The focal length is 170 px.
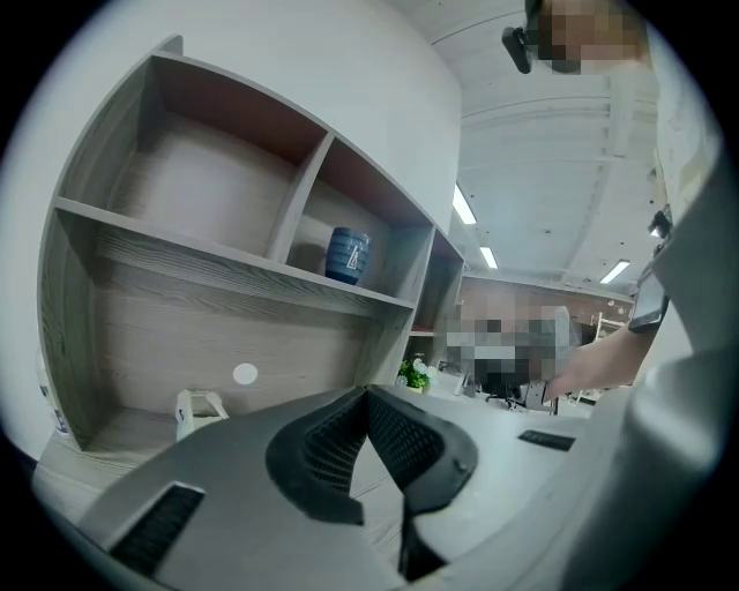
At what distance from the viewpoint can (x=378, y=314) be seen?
485 mm

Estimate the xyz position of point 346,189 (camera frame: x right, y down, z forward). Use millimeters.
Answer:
(-53, -233, 350)

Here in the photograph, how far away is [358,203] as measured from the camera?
40.1cm

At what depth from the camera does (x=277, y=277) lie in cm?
30.0

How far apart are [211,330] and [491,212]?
3567mm

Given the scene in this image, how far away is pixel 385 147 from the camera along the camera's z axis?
0.43 m

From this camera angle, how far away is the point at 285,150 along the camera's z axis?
243mm

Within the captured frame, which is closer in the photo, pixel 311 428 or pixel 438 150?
pixel 311 428

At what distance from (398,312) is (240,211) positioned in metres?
0.40

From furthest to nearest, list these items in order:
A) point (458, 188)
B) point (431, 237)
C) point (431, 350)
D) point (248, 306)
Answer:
point (458, 188) → point (431, 350) → point (431, 237) → point (248, 306)

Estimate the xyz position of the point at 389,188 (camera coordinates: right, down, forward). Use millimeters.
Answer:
(37, -211, 313)

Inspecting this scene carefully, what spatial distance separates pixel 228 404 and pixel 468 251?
17.055ft

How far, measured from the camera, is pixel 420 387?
0.53 m

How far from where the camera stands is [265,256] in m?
0.27

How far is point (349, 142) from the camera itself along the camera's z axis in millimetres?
221

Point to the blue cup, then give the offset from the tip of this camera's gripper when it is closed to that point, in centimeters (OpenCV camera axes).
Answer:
(346, 255), offset (-4.9, -12.1, 18.5)

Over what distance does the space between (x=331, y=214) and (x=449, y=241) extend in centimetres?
34.5

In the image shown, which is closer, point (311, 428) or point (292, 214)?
point (311, 428)
